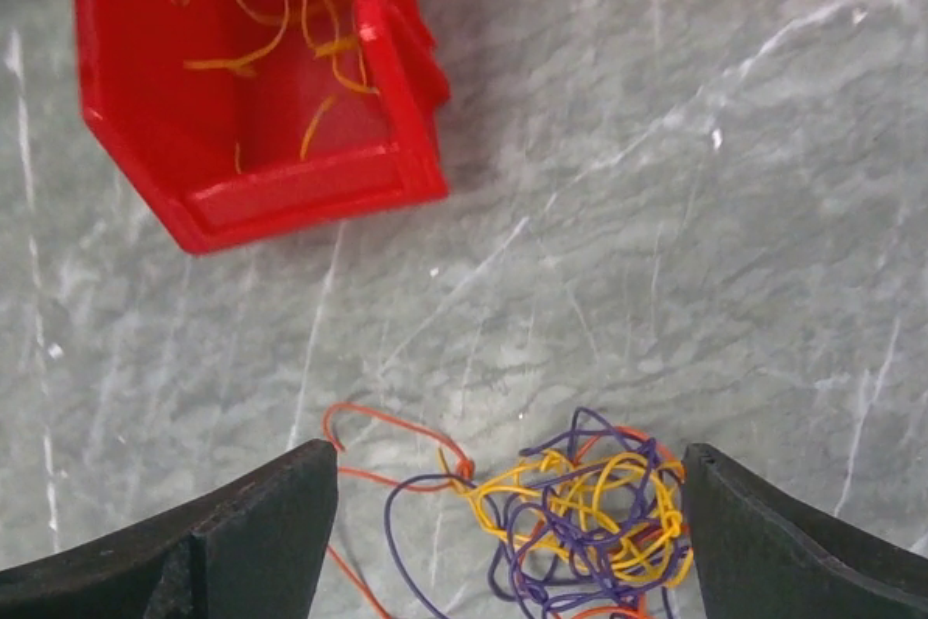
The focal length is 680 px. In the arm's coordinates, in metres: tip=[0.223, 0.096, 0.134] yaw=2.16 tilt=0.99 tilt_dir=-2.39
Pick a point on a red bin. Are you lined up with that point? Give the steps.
Red bin: pixel (260, 101)
Going straight down, the gripper lands at: (594, 447)
Offset right in the image: about -0.154 m
Offset up in the image: about 0.160 m
Image right, in the arm's axes = (cos(yaw), sin(yaw)) = (cos(2.16), sin(2.16)) = (-0.556, 0.831)
Image up, in the arm's axes = (-sin(yaw), cos(yaw)) = (-0.831, -0.556)
Move = offset right * image right + offset up * image up = -0.154 * (-0.556, 0.831) + 0.160 * (-0.831, -0.556) = (-0.047, -0.217) m
Target = tip + move = (0.223, 0.096) + (-0.047, -0.217) = (0.176, -0.121) m
Length of the move = sqrt((-0.047)^2 + (-0.217)^2) = 0.222 m
Lined up (within 0.02 m)? 0.222 >= 0.02, so no
